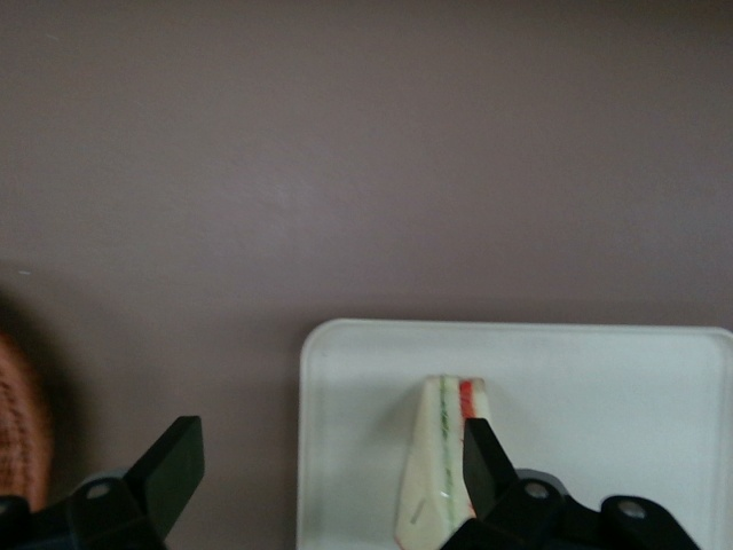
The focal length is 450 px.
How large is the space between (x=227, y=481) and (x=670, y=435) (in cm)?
37.9

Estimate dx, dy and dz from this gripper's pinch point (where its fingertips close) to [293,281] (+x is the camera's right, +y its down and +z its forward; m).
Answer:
(-0.049, -0.052, 0.195)

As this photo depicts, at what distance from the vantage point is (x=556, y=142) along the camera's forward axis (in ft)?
1.201

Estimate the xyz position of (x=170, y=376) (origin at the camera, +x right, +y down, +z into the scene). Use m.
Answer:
(-0.160, 0.077, 0.355)

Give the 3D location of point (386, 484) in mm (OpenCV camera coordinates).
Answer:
(14, 169, 369)

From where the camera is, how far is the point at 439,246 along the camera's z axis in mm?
364

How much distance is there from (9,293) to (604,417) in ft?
1.620

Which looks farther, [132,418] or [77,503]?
[132,418]

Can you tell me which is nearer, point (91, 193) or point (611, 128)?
point (91, 193)

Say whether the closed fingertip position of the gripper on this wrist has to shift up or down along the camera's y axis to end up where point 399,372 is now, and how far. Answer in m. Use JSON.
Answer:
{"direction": "down", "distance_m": 0.023}

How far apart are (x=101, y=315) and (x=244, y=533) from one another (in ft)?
0.696

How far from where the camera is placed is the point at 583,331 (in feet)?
1.225

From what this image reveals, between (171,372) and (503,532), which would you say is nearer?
(503,532)

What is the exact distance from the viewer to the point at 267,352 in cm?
36.0

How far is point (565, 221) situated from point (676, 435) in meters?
0.211

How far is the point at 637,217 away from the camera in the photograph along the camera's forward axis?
0.373 metres

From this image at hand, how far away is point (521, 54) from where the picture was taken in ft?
1.185

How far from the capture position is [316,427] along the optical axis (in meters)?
0.362

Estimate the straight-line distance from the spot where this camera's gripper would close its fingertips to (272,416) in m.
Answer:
0.218

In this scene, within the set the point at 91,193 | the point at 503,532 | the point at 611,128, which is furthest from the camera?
the point at 611,128

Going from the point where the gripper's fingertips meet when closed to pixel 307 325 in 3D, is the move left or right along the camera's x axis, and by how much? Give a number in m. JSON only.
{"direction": "left", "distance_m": 0.038}

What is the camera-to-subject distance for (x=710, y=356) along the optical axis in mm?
381

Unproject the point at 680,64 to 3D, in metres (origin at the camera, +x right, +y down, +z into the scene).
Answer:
(0.260, -0.181, 0.369)

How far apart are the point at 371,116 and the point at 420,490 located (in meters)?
0.297

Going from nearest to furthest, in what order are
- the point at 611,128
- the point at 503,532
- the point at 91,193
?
the point at 503,532 < the point at 91,193 < the point at 611,128

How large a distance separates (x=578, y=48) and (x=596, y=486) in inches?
14.55

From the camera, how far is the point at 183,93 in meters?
0.347
